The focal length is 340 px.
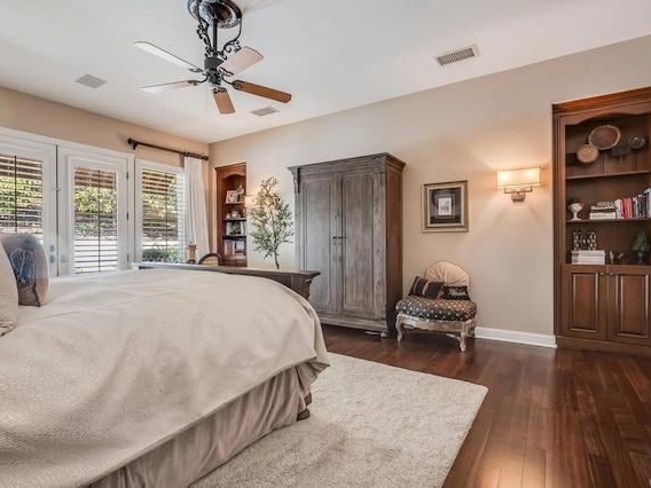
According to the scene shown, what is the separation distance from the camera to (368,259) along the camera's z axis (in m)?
4.06

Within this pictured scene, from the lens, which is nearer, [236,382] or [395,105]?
[236,382]

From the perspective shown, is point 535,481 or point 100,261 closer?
point 535,481

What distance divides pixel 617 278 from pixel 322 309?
10.3ft

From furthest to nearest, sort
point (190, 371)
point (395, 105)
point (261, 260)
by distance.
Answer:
point (261, 260)
point (395, 105)
point (190, 371)

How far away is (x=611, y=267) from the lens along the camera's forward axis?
3307 millimetres

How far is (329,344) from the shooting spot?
147 inches

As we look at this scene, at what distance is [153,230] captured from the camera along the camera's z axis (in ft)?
17.8

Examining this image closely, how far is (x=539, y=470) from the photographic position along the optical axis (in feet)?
5.31

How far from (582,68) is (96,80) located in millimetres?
5208

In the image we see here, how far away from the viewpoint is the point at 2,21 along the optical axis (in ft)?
9.30

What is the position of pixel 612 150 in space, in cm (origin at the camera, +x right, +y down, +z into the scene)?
(299, -97, 351)

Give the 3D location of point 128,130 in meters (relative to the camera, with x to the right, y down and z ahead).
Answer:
(-2.98, -1.73, 5.17)

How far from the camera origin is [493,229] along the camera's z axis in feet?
12.5

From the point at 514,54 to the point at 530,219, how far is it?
1691 mm

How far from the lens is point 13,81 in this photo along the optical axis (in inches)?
152

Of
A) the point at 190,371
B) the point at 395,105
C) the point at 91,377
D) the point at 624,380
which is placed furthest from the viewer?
the point at 395,105

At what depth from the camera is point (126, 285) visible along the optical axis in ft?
5.88

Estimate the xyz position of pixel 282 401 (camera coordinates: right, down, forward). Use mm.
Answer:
(-243, 892, 1918)

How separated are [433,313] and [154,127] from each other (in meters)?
5.07

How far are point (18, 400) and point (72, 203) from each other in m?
4.53

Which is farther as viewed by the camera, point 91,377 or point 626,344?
point 626,344

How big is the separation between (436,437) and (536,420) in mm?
699
